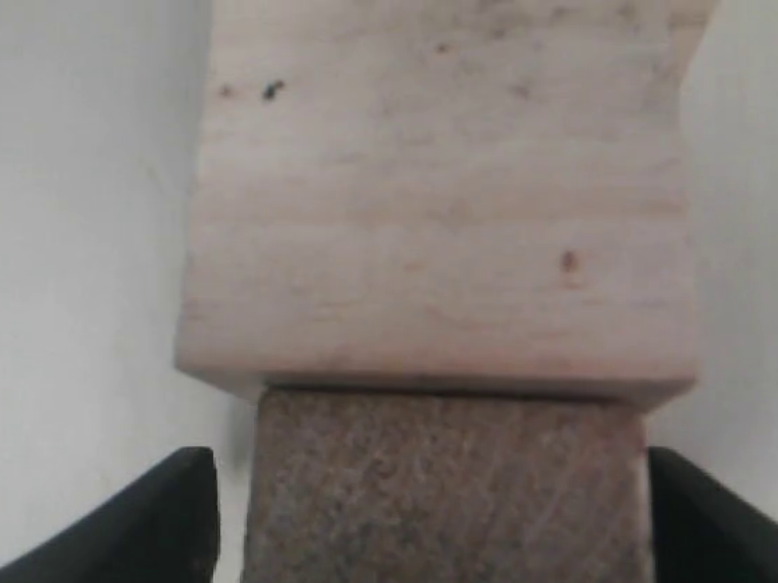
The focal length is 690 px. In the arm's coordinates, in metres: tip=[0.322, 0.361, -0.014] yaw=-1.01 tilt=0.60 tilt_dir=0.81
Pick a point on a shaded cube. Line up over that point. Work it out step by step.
Shaded cube: pixel (439, 544)
Going straight down, the gripper lands at: (432, 501)
Error right in the picture ~ 0.007 m
Error up in the picture ~ -0.002 m
Picture right, in the arm's axes = (cos(yaw), sin(yaw)) = (cos(-1.01), sin(-1.01)) = (0.532, -0.847)
Picture up, in the arm's axes = (-sin(yaw), cos(yaw)) = (0.847, 0.532)
Move = error right * picture right + error up * picture up = 0.007 * (0.532, -0.847) + (-0.002) * (0.847, 0.532) = (0.002, -0.007) m
Target = tip + move = (0.322, 0.361) + (0.002, -0.007) = (0.324, 0.354) m
Length of the move = sqrt(0.002**2 + (-0.007)**2) = 0.007 m
Lined up before moving (within 0.02 m)? 0.007 < 0.02, so yes
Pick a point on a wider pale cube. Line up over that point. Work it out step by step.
Wider pale cube: pixel (439, 209)
Going straight down, the gripper lands at: (432, 501)
Error right in the picture ~ 0.007 m
Error up in the picture ~ 0.032 m
Picture right, in the arm's axes = (cos(yaw), sin(yaw)) = (cos(-1.01), sin(-1.01)) = (0.532, -0.847)
Picture up, in the arm's axes = (-sin(yaw), cos(yaw)) = (0.847, 0.532)
Move = error right * picture right + error up * picture up = 0.007 * (0.532, -0.847) + 0.032 * (0.847, 0.532) = (0.031, 0.011) m
Target = tip + move = (0.322, 0.361) + (0.031, 0.011) = (0.353, 0.372) m
Length of the move = sqrt(0.031**2 + 0.011**2) = 0.033 m
Lined up before moving (within 0.02 m)? 0.033 >= 0.02, so no
